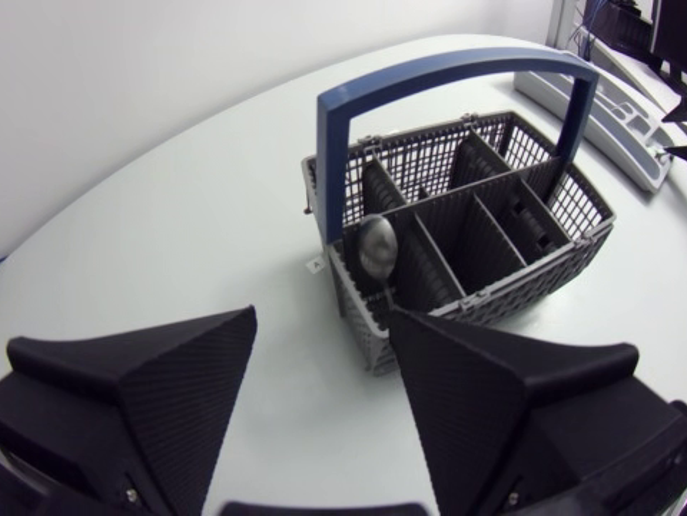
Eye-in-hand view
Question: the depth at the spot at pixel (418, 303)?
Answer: Around 239 millimetres

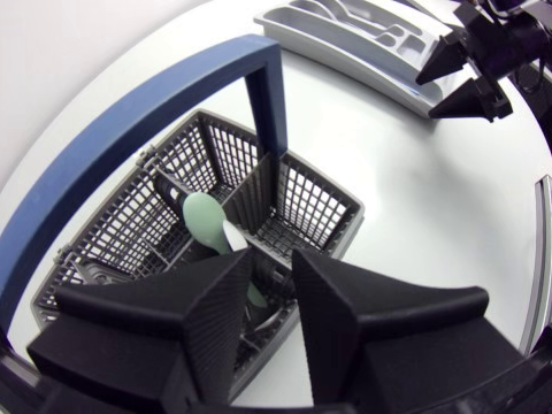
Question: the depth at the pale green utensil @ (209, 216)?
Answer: Around 145 millimetres

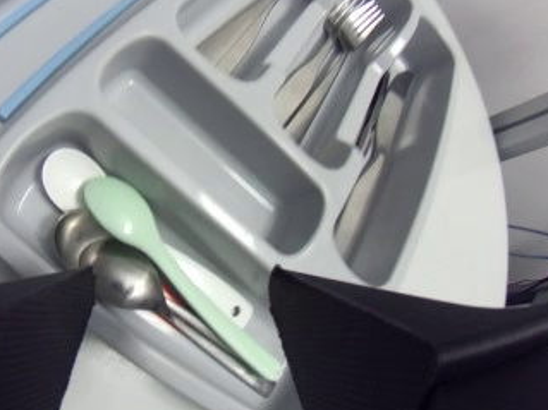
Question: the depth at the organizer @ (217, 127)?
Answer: Around 191 millimetres

